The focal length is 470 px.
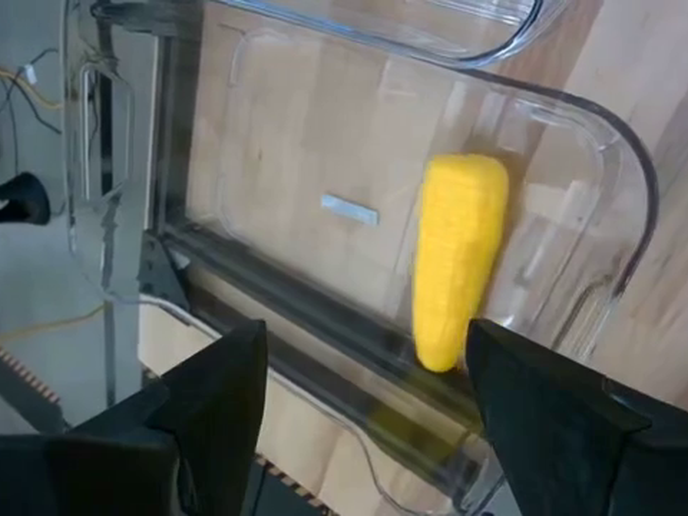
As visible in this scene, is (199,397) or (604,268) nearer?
(199,397)

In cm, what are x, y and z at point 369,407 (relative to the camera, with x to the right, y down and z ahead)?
(1.6, 9.7, 30.0)

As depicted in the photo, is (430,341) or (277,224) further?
(277,224)

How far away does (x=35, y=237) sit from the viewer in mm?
2118

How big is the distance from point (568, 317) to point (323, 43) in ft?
0.66

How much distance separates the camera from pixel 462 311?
24.6cm

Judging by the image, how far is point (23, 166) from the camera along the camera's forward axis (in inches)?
79.22

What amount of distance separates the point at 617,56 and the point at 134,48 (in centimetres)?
27.8

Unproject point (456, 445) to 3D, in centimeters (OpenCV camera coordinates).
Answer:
(6.6, 11.1, 27.7)

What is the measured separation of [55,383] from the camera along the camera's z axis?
2.46 m

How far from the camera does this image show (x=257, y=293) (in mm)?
318

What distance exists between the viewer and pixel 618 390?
0.236 feet

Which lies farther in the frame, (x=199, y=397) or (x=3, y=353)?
(x=3, y=353)

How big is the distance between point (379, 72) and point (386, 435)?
0.709 feet

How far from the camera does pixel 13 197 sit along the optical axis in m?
1.90

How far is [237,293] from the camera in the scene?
330mm

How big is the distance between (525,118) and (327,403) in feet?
0.69

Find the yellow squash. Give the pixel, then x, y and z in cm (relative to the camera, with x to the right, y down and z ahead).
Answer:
(456, 258), at (5.6, 0.0, 23.4)
